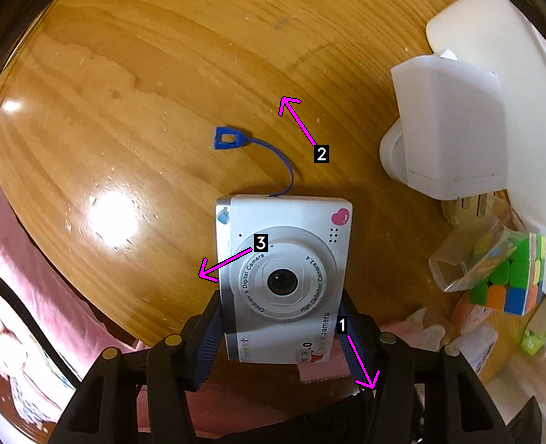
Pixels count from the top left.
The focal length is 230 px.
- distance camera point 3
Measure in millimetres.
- 111 mm
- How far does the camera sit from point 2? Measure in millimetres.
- 90 mm
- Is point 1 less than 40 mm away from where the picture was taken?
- no
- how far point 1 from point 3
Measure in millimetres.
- 94 mm
